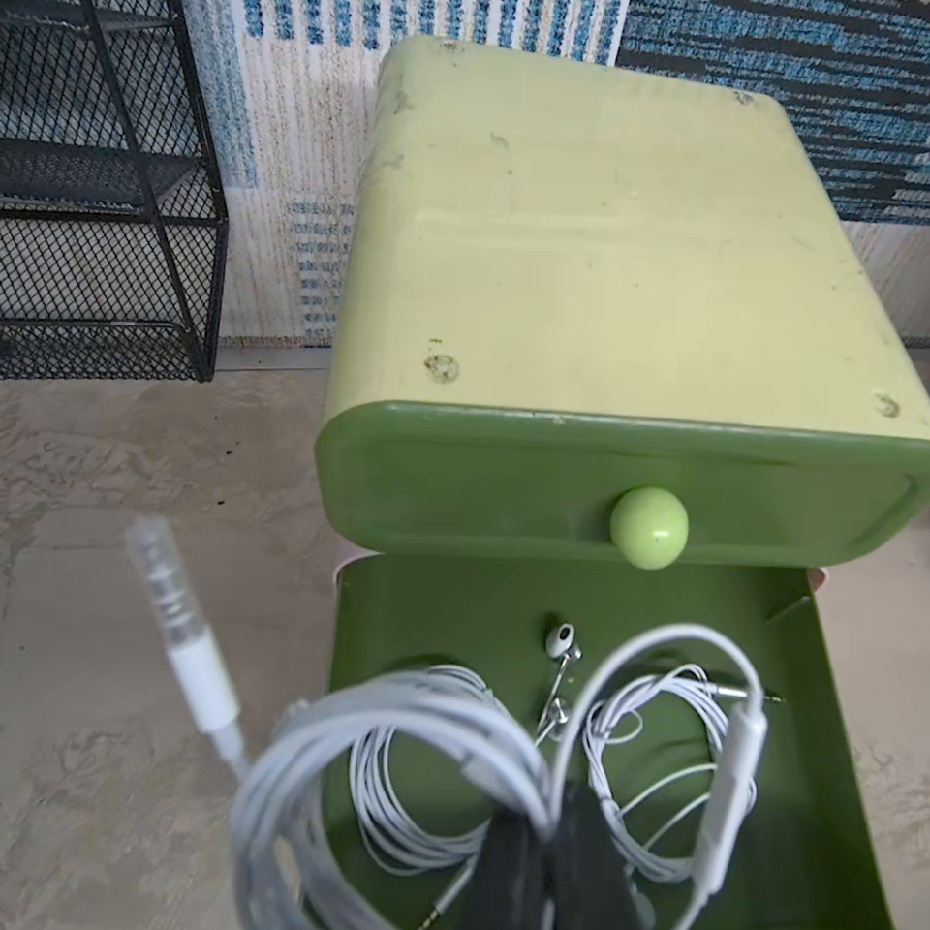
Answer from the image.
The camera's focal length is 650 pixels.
viewer distance to the round light-green knob near [651, 513] (metres) ... 0.189
gripper opening for the round light-green knob near [651, 513] (metres) ... 0.023
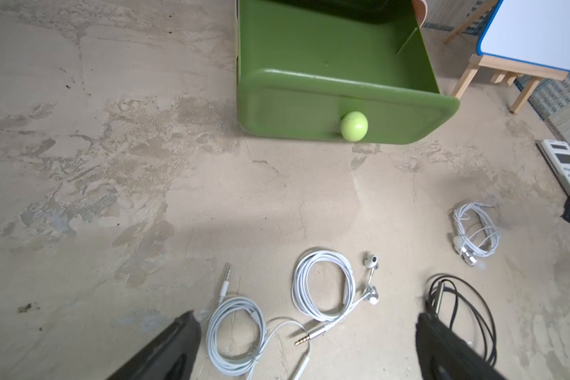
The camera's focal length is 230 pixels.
viewer distance to the round green knob near [353, 122] (metres) ... 0.189
gripper opening for the round green knob near [353, 122] (metres) ... 0.023
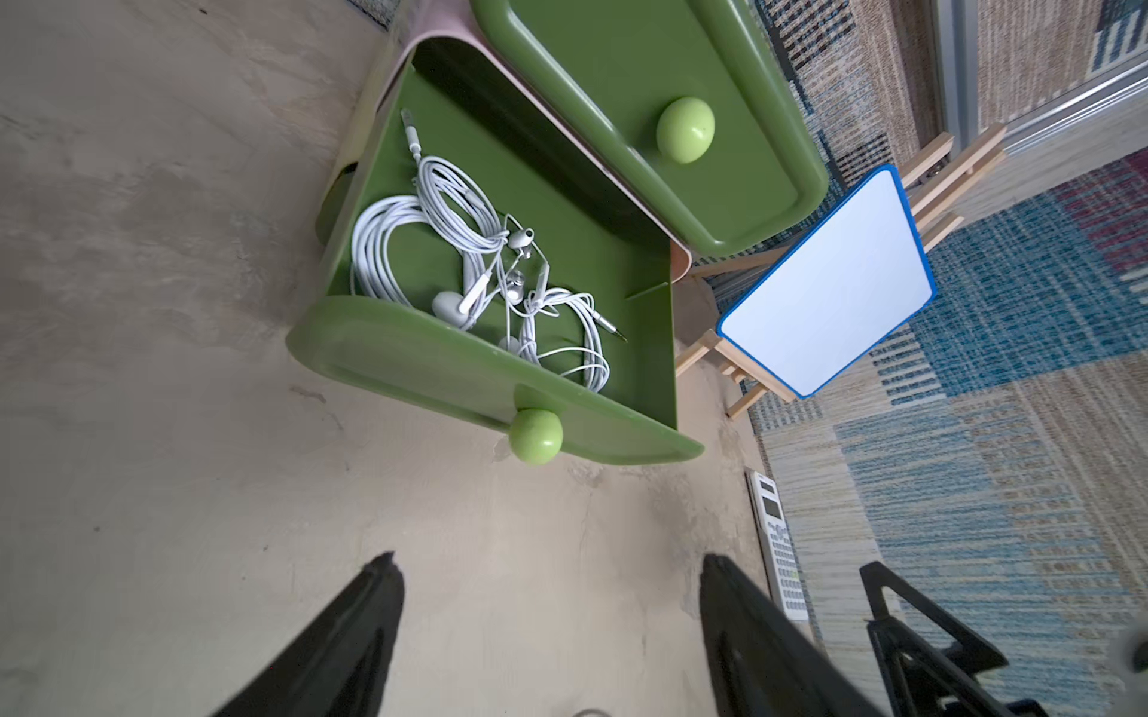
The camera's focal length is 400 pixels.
viewer distance to the round light-green knob near [687, 118] (metres) ... 0.159
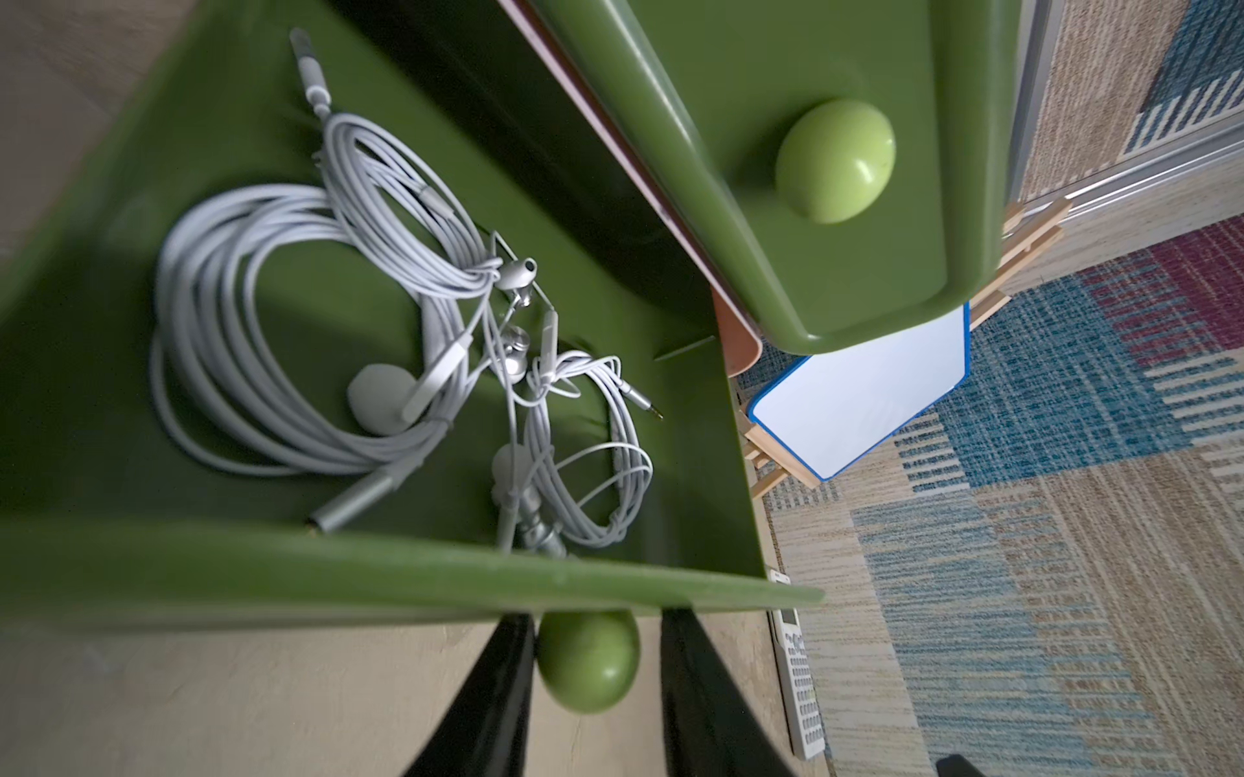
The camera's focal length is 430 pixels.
viewer distance to the round light-green knob near [836, 155] (metres) ... 0.089
